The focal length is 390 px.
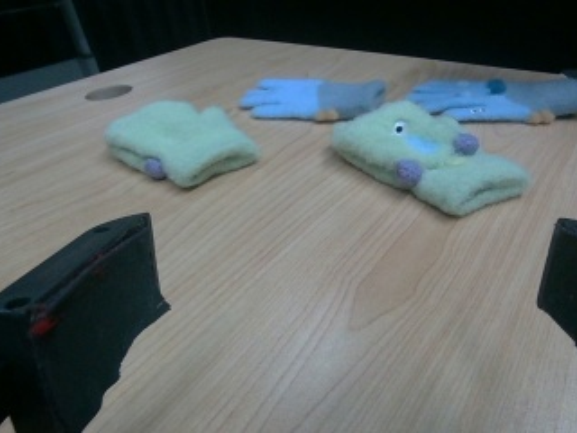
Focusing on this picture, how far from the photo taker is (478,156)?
0.219 m

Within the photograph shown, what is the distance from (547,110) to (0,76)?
66.51 inches

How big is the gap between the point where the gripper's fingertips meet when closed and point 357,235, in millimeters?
89

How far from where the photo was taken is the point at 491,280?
165 mm

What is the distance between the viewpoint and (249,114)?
34.5 centimetres

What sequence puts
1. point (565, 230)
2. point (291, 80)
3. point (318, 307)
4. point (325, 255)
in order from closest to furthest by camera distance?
point (565, 230) → point (318, 307) → point (325, 255) → point (291, 80)

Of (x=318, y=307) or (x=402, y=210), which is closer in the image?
(x=318, y=307)

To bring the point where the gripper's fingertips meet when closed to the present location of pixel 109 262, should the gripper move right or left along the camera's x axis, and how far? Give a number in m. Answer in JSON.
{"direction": "left", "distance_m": 0.051}

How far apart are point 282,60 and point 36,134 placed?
0.280 meters

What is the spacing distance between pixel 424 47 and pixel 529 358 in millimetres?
546

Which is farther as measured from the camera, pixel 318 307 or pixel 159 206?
pixel 159 206

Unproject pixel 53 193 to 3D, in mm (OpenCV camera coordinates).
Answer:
(-155, -15, 265)

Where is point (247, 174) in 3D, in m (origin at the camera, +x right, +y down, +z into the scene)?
(-0.026, -0.028, 0.261)

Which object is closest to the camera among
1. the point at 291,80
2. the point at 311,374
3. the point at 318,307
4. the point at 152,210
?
the point at 311,374

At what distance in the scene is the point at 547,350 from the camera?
0.136 metres

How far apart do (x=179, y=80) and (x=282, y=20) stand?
50.8cm

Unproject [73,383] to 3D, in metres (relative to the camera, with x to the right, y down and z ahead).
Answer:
(-0.035, 0.027, 0.065)

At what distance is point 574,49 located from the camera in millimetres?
401

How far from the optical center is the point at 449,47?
53.5 cm

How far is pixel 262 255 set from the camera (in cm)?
19.4

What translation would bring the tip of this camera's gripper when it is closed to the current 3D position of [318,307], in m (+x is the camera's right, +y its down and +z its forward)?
(-0.004, 0.032, 0.052)

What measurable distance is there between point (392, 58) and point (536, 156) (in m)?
0.255

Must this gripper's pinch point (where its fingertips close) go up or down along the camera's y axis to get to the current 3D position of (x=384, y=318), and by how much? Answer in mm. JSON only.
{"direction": "down", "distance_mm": 35}

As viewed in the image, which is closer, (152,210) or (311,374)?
(311,374)

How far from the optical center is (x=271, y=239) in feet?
0.668

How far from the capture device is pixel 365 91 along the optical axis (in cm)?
32.0

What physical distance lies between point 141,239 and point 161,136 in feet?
0.677
